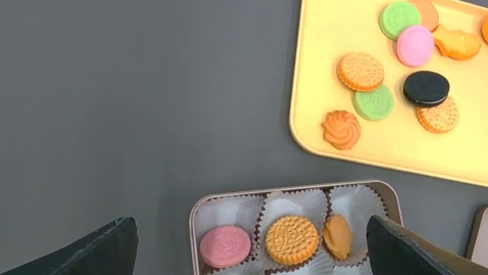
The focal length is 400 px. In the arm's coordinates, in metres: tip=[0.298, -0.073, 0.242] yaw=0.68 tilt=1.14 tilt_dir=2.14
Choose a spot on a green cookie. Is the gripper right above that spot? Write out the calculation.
Green cookie: pixel (376, 103)
Where the gripper would land: (200, 257)
Gap right in the picture ≈ 0.181 m
Gap up in the picture ≈ 0.162 m
Picture right, in the arm's axes = (cos(yaw), sin(yaw)) = (cos(0.68), sin(0.68)) = (0.778, 0.629)
Picture up, in the arm's axes = (-sin(yaw), cos(yaw)) = (-0.629, 0.778)
Move = gap right × picture right + gap up × picture up = 0.181 × (0.778, 0.629) + 0.162 × (-0.629, 0.778) = (0.039, 0.240) m
Goal = tip + move = (0.298, -0.073) + (0.039, 0.240) = (0.337, 0.167) m
Distance to move = √(0.039² + 0.240²) = 0.243 m
Lined up (within 0.02 m)? 0.243 ≥ 0.02, so no
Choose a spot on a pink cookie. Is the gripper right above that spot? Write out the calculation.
Pink cookie: pixel (417, 39)
Where the gripper would land: (200, 257)
Gap right in the picture ≈ 0.231 m
Gap up in the picture ≈ 0.239 m
Picture right, in the arm's axes = (cos(yaw), sin(yaw)) = (cos(0.68), sin(0.68)) = (0.778, 0.629)
Picture up, in the arm's axes = (-sin(yaw), cos(yaw)) = (-0.629, 0.778)
Move = gap right × picture right + gap up × picture up = 0.231 × (0.778, 0.629) + 0.239 × (-0.629, 0.778) = (0.029, 0.331) m
Goal = tip + move = (0.298, -0.073) + (0.029, 0.331) = (0.327, 0.258) m
Distance to move = √(0.029² + 0.331²) = 0.332 m
Lined up (within 0.02 m)? 0.332 ≥ 0.02, so no
